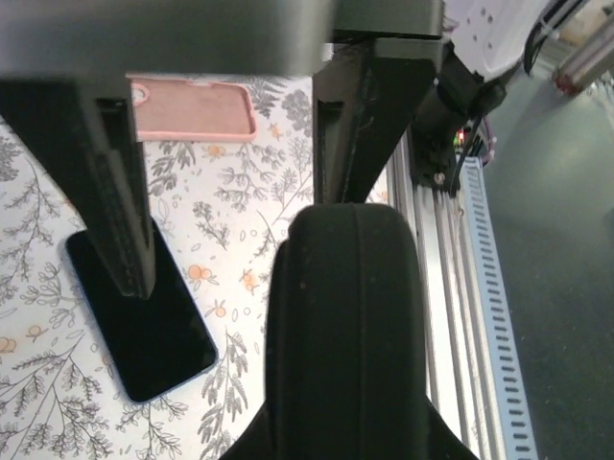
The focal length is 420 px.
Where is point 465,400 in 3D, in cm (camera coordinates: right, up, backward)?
(15.7, -16.9, -39.9)

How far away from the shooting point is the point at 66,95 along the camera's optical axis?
0.094 meters

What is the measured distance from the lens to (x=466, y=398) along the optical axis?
0.401 metres

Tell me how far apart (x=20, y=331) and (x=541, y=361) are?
49.9 centimetres

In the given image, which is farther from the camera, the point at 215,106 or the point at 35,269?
the point at 215,106

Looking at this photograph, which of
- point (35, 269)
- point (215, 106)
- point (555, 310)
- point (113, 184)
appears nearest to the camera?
point (113, 184)

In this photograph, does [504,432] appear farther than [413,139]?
No

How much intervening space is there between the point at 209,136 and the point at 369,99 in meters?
0.357

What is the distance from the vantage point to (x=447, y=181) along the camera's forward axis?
52.1 cm

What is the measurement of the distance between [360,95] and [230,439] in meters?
0.298

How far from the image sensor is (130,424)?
30.6 centimetres

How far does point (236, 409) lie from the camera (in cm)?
33.2

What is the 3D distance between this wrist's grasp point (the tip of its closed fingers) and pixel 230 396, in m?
0.269

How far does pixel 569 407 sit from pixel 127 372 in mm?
448

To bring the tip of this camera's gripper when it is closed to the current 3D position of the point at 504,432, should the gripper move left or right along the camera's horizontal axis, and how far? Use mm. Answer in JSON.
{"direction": "right", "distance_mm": 187}

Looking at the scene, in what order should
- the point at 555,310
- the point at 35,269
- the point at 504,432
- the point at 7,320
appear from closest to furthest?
1. the point at 7,320
2. the point at 35,269
3. the point at 504,432
4. the point at 555,310

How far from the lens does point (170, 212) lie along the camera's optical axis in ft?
1.288

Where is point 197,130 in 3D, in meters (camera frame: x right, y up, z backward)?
(-0.114, 0.104, -0.441)

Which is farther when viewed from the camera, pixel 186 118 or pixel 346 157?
pixel 186 118

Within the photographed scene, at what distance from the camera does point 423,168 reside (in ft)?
1.707

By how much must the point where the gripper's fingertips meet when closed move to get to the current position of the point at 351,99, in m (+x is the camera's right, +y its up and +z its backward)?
(0.003, 0.069, -0.016)

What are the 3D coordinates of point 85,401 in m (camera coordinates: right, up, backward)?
(-0.156, -0.121, -0.303)

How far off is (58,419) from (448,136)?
495mm

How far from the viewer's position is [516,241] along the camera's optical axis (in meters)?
0.531

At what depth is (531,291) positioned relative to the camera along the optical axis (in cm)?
49.8

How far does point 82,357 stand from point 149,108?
0.248 meters

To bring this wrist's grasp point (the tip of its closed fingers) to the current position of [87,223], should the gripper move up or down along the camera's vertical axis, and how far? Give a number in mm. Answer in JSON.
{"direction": "up", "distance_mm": 36}
